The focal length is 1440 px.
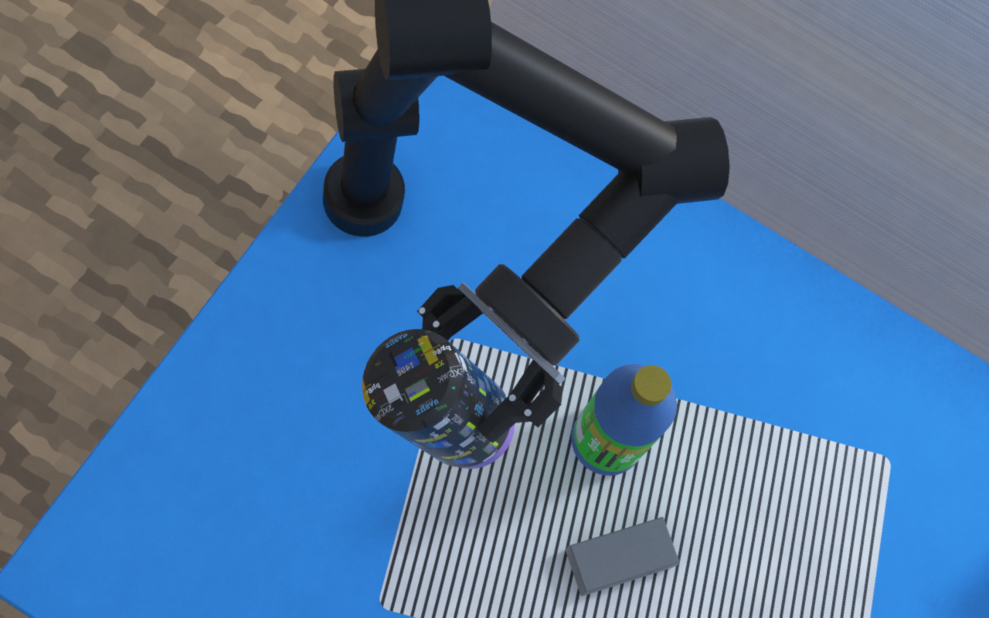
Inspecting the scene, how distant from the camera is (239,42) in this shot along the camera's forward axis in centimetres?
244.0

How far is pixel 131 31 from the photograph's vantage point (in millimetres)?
2419

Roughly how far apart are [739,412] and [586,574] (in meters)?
0.219

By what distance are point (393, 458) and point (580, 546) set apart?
0.180m

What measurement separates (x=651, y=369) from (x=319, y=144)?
1.356 meters

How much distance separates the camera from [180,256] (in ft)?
7.522

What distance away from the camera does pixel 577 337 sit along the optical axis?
3.175 feet

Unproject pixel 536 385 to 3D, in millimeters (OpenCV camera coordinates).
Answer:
(28, 51, 966)

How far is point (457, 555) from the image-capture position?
1.243m

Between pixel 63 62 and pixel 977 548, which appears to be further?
pixel 63 62

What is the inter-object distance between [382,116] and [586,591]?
0.440m

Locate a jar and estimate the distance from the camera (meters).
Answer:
[433, 398], 0.911 meters

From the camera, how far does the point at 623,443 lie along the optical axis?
119.1cm

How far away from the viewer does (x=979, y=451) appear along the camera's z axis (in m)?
1.347

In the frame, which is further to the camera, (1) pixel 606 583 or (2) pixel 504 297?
(1) pixel 606 583

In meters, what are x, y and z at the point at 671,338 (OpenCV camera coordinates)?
(0.165, 0.028, 1.343)

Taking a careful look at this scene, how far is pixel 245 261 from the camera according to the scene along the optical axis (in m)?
1.310

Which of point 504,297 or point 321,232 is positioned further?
point 321,232
